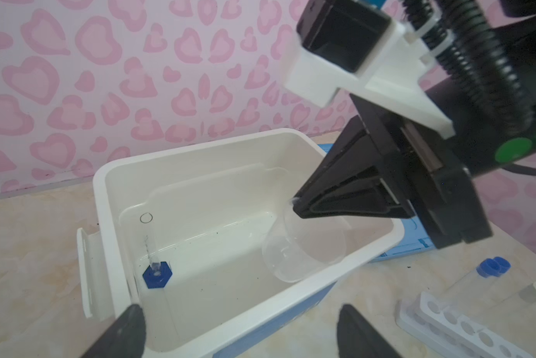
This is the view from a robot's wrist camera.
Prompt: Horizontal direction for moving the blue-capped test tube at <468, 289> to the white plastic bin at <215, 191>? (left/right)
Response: left

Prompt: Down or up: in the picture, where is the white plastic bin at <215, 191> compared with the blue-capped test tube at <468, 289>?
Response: up

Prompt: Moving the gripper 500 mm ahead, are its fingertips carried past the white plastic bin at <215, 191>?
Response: yes

